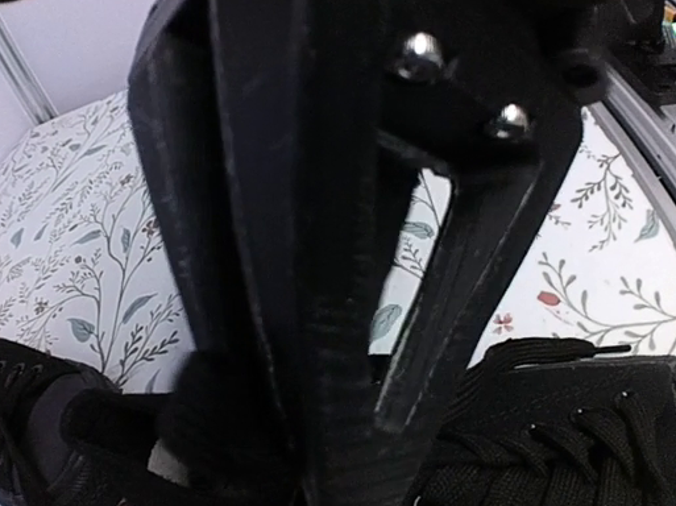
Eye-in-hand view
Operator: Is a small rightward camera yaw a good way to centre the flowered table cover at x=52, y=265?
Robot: no
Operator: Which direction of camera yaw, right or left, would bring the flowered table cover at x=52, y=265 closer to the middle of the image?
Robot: left
